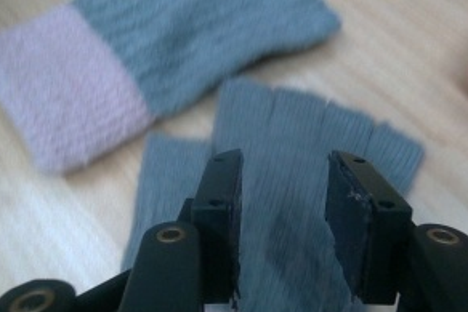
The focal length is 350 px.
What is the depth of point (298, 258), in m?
0.11
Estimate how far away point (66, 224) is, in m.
0.15
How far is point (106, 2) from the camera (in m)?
0.18
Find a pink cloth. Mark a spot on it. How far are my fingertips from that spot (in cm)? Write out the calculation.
Where the fingertips would meet: pixel (278, 184), depth ≈ 11.2 cm
Pink cloth: pixel (66, 92), depth ≈ 15.0 cm
Ahead = object depth − fingertip depth = 15.0 − 11.2 = 3.8 cm
Right of the fingertips ≈ -8.9 cm
Down from the fingertips ≈ -3.8 cm
Straight-line distance = √(ahead² + right² + down²) = √(3.8² + (-8.9)² + (-3.8)²) = 10.4 cm
